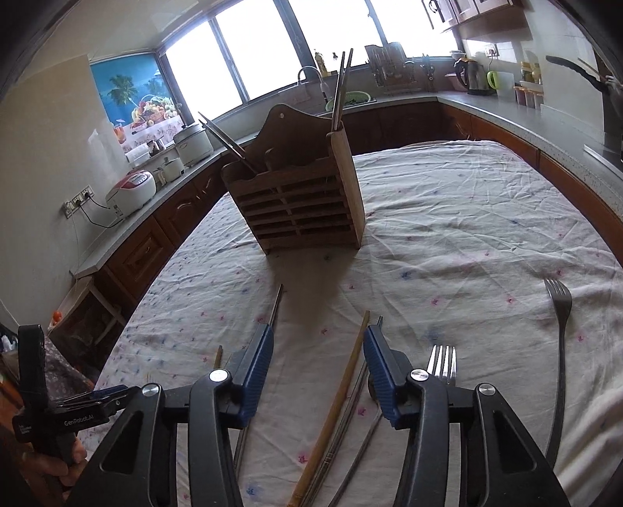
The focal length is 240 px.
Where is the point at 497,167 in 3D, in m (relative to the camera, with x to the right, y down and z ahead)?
(0.341, -0.188, 0.327)

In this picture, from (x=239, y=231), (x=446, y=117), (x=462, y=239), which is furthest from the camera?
(x=446, y=117)

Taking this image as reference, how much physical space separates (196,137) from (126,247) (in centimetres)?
107.6

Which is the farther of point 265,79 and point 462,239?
point 265,79

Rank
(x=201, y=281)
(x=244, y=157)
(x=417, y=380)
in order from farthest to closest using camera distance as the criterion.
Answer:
(x=201, y=281)
(x=244, y=157)
(x=417, y=380)

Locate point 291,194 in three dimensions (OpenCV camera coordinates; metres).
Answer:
(-0.028, -0.083, 0.262)

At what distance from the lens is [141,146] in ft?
4.345

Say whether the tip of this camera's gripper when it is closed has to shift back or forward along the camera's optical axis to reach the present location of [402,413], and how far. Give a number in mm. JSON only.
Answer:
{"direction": "back", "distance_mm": 65}

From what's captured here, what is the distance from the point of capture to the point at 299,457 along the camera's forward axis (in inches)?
5.36

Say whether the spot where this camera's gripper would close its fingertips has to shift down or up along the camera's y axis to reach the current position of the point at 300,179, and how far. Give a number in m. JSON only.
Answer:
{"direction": "up", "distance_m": 0.131}

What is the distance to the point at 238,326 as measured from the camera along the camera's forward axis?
0.255 meters

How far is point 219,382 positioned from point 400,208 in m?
0.320

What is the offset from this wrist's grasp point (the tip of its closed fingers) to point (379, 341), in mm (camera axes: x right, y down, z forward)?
(27, -3, -26)

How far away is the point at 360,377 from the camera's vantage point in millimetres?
173

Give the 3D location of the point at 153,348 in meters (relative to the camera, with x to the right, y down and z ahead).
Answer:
(-0.231, 0.115, 0.269)

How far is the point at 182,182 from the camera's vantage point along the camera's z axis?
45.11 inches

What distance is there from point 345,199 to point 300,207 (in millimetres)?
56

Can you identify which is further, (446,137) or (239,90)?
(239,90)

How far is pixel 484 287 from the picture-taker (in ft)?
0.614

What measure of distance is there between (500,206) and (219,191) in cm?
155.8

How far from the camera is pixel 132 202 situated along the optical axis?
1.006 meters

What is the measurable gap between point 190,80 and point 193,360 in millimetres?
2695

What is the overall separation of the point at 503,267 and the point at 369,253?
0.156 m

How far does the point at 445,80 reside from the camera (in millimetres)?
1108

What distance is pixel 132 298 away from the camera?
832 mm

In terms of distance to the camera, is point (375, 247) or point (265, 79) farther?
point (265, 79)

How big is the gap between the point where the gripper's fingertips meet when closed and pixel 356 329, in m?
0.088
